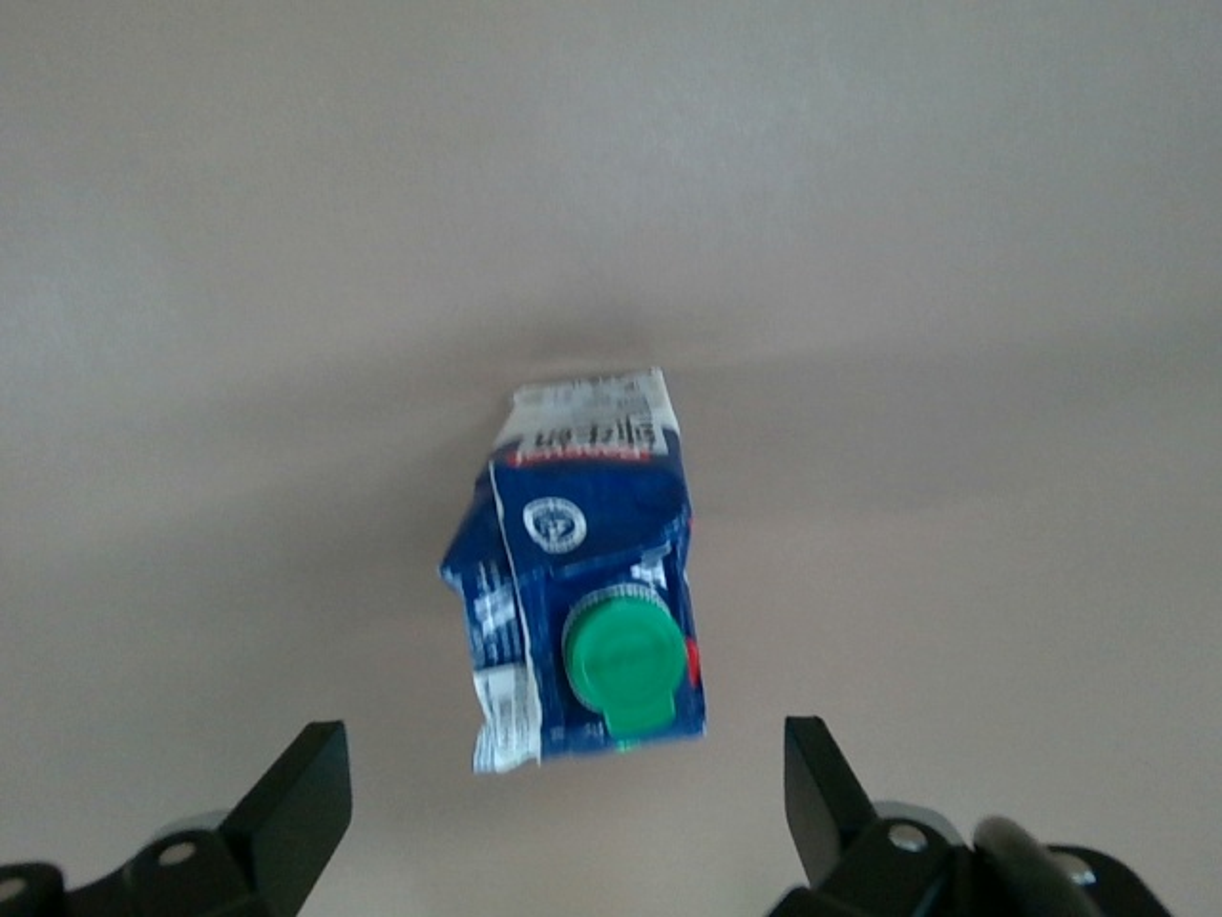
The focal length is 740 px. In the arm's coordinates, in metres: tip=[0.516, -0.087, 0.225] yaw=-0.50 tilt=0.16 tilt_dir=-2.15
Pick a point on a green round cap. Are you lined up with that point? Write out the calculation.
Green round cap: at (625, 650)
Going straight down, the gripper lands at: (574, 660)
Gap right in the picture ≈ 0.013 m
Gap up in the picture ≈ 0.000 m
Picture right, in the arm's axes = (cos(yaw), sin(yaw)) = (cos(-0.50), sin(-0.50)) = (0.878, -0.479)
Picture up, in the arm's axes = (-sin(yaw), cos(yaw)) = (0.479, 0.878)
Move = gap right × picture right + gap up × picture up = 0.013 × (0.878, -0.479) + 0.000 × (0.479, 0.878) = (0.011, -0.006) m
Goal = tip + move = (0.516, -0.087) + (0.011, -0.006) = (0.527, -0.093) m
Length of the move = √(0.011² + (-0.006)²) = 0.013 m
Lined up (within 0.02 m)? 0.013 < 0.02, so yes
